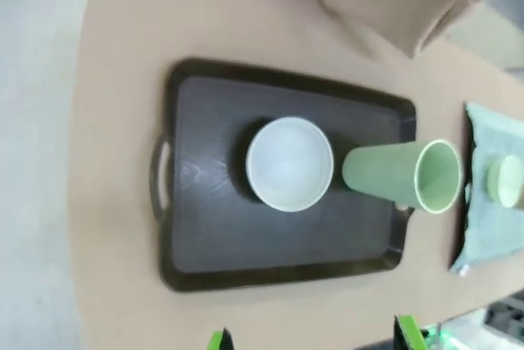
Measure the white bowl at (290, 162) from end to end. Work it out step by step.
Physical span ≈ 13.1 cm
Endpoints: (289, 117), (289, 211)
Span in the image = 211 − 117 = 94 px
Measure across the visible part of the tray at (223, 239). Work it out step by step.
Physical span ≈ 30.9 cm
Endpoints: (276, 282), (287, 72)
Span in the image = √((287 − 276)² + (282 − 72)²) = 210 px
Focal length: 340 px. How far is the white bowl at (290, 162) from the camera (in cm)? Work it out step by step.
Depth = focal length × physical span / span in the image = 340 × 13.1 / 94 = 47.4 cm
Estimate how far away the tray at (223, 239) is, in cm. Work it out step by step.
Depth = focal length × physical span / span in the image = 340 × 30.9 / 210 = 50.0 cm
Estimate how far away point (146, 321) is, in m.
0.417
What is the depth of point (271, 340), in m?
0.538
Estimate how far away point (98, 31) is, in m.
0.322
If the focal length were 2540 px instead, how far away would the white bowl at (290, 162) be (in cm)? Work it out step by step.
Depth = focal length × physical span / span in the image = 2540 × 13.1 / 94 = 354.0 cm
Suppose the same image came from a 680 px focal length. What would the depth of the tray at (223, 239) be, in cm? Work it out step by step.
Depth = focal length × physical span / span in the image = 680 × 30.9 / 210 = 100.1 cm
